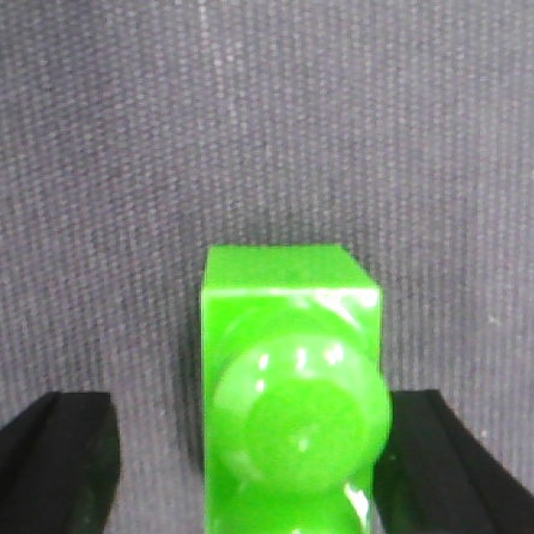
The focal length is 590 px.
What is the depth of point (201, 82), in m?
0.123
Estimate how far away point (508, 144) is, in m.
0.127
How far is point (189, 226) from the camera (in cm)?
13.0
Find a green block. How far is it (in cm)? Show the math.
Location: (296, 400)
Opposite edges: (204, 411), (390, 408)
Apparent size = √((390 - 204)² + (411 - 408)²) = 186 px
Real size ≈ 2.8 cm
Depth = focal length × real size / apparent size = 590 × 2.8 / 186 = 8.9 cm
